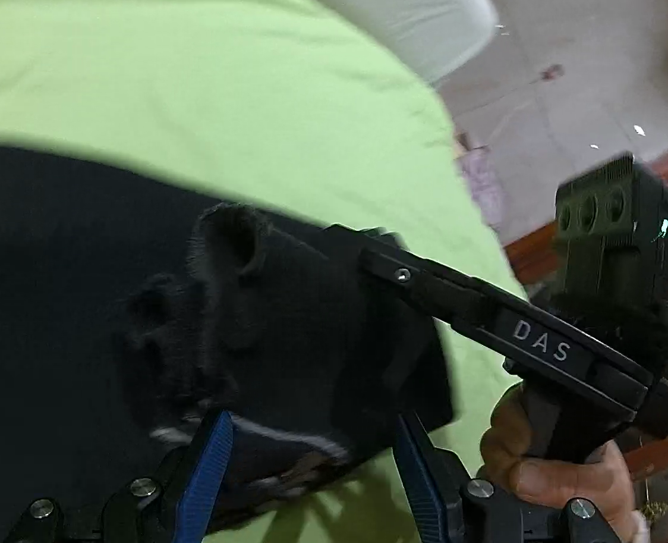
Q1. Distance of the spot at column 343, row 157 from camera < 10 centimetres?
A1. Nope.

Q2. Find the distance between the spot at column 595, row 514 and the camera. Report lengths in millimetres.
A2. 53 millimetres.

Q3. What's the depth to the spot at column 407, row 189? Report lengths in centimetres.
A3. 39 centimetres.

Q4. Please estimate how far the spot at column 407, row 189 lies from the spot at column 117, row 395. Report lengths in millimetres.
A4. 345 millimetres.

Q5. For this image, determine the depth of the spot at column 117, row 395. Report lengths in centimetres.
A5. 11 centimetres.

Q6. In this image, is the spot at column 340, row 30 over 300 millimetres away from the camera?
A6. Yep.

